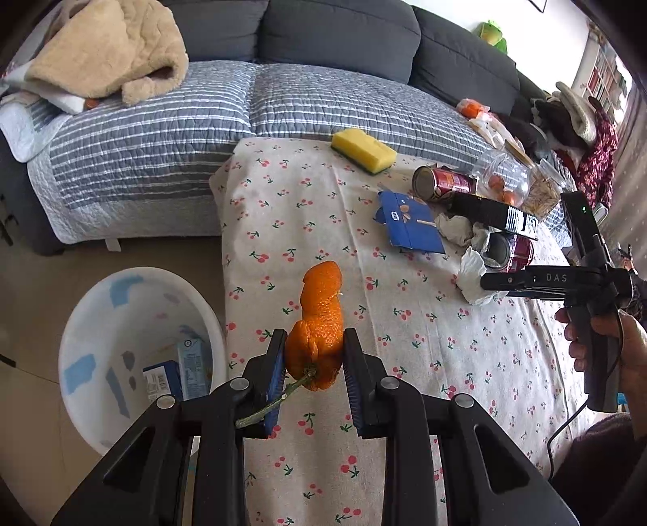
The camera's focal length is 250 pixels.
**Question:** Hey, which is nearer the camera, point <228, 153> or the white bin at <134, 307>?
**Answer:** white bin at <134, 307>

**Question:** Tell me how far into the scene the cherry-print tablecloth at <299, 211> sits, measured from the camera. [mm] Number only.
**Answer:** 264

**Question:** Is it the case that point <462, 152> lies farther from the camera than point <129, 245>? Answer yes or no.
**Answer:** no

